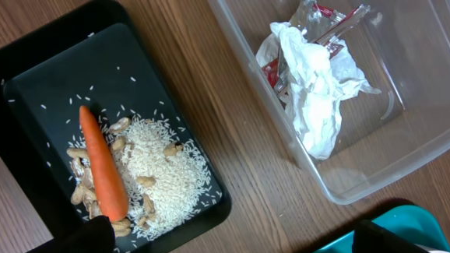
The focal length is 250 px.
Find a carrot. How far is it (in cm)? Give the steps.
Location: (103, 167)
Endpoints: (82, 105), (120, 219)
Apparent size = sqrt((120 - 82)^2 + (219 - 105)^2) = 120 px
Actual size: about 13.6 cm
Distance = focal length * actual size / apparent size = 250 * 13.6 / 120 = 28.3 cm
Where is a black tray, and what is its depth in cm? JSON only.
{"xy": [39, 86], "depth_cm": 29.2}
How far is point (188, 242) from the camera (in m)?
0.319
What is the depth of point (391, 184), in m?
0.333
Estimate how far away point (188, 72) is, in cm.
30.5
